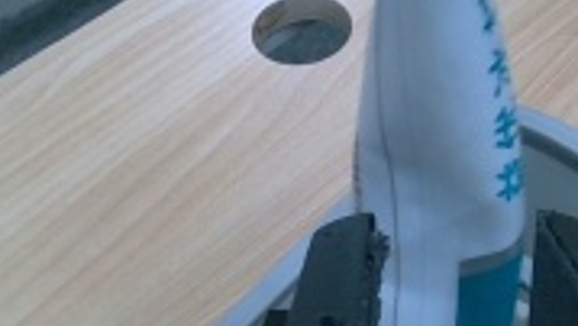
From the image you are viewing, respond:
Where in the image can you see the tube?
[447,217]

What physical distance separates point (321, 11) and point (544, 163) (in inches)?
8.85

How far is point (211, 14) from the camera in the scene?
1.217 ft

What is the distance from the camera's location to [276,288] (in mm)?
139

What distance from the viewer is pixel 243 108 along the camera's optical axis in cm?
33.0

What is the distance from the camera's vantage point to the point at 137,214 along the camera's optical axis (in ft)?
0.995

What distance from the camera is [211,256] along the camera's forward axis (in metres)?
0.286

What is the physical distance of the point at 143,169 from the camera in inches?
12.48

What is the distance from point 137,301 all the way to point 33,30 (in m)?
1.141

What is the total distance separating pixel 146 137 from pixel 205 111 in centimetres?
2.8

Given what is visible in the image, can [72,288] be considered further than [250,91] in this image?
No

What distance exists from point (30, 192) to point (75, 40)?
0.091m

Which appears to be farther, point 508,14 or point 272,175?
point 508,14

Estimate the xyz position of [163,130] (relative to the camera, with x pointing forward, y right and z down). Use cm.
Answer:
(32.9, -5.5, -1.4)

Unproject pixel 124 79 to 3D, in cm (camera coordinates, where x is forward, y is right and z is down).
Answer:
(35.2, -7.6, -3.9)

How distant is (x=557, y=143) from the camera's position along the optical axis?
16.0 cm

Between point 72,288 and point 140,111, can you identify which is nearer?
point 72,288

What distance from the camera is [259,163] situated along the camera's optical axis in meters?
0.310
